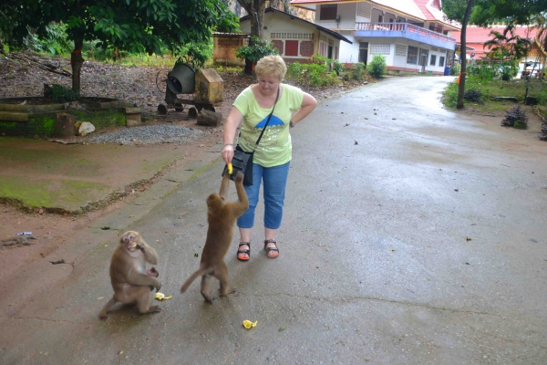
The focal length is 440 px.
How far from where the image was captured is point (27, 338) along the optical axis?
9.87ft

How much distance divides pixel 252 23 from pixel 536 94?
1235cm

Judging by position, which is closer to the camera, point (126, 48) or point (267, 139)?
point (267, 139)

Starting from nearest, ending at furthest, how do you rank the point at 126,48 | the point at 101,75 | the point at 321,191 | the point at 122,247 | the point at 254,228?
the point at 122,247
the point at 254,228
the point at 321,191
the point at 126,48
the point at 101,75

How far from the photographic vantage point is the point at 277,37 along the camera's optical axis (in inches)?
1195

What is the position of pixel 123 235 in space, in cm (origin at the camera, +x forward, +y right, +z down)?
(309, -105, 37)

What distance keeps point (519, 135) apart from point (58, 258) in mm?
11743

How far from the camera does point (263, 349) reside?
2.94 meters

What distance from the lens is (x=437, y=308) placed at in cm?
345

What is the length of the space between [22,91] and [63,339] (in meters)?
11.2

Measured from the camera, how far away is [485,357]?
289cm

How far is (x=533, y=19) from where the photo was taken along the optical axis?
20.2 m

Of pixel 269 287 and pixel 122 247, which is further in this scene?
pixel 269 287

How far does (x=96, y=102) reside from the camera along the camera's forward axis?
10062 millimetres

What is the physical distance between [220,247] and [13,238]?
8.04ft

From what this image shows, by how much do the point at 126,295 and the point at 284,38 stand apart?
2902 cm

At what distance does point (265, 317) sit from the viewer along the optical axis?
10.8ft

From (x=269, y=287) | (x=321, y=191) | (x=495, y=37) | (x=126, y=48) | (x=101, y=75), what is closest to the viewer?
(x=269, y=287)

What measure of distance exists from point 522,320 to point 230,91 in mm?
14872

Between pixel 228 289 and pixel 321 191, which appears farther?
pixel 321 191

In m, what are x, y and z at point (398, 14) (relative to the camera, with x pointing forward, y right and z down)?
(36.50, 10.31, -13.83)

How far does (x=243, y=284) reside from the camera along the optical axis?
147 inches

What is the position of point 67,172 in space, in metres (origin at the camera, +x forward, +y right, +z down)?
(6.32, -2.93, -0.14)
